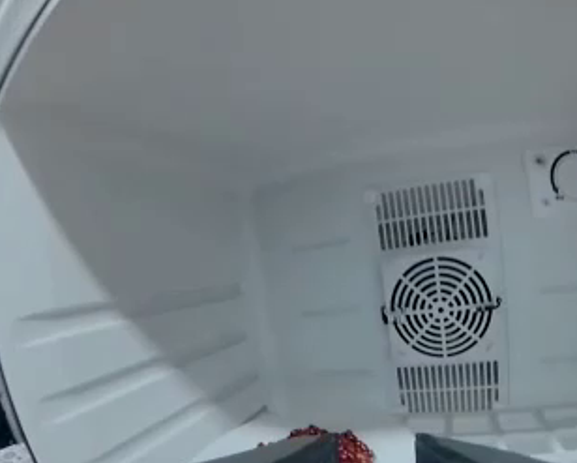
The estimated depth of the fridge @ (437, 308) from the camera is 18.8 cm.
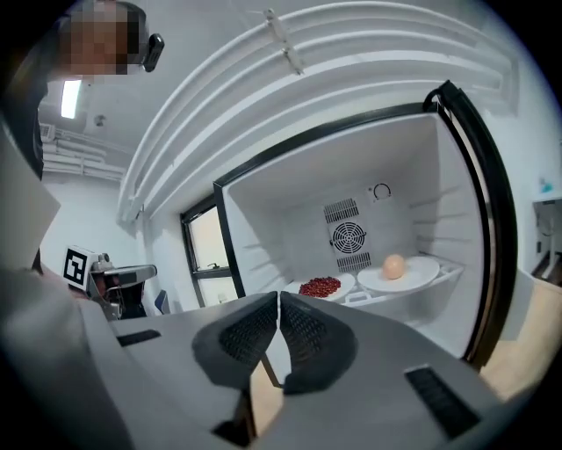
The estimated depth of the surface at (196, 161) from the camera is 106.7 cm.
